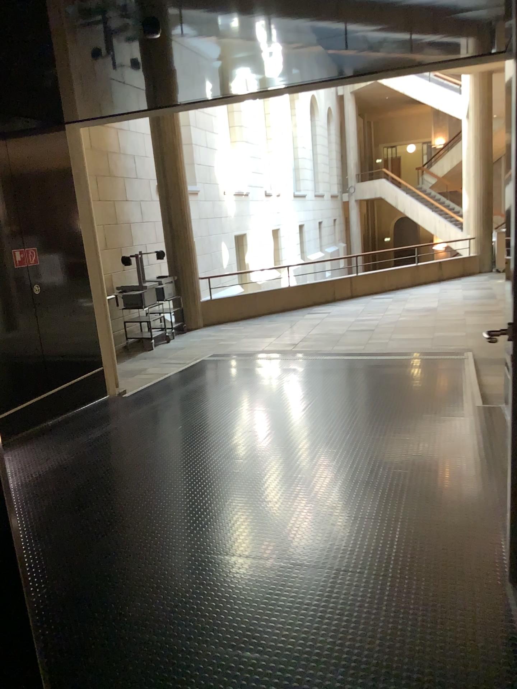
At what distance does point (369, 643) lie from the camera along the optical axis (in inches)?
81.9

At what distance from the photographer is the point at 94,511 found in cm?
333

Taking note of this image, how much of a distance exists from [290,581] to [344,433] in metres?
1.92

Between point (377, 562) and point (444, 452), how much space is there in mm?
1400

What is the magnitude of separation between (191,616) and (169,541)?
2.14ft

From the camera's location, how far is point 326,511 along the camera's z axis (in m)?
3.20

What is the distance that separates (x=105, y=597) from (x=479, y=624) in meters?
1.52

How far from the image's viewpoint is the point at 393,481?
3.49 metres

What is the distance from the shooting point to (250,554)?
2771 millimetres

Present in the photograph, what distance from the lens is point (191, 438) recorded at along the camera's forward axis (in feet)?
14.4

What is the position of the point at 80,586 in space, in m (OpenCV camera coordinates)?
(-0.79, 1.11, 2.56)

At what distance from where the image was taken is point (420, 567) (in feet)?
8.38

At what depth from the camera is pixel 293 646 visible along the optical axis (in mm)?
2107

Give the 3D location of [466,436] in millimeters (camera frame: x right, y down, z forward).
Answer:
(1463, 696, 4020)

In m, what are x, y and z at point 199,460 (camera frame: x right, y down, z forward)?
(-0.41, 0.88, 4.07)

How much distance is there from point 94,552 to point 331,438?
1991mm

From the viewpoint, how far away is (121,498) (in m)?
3.51
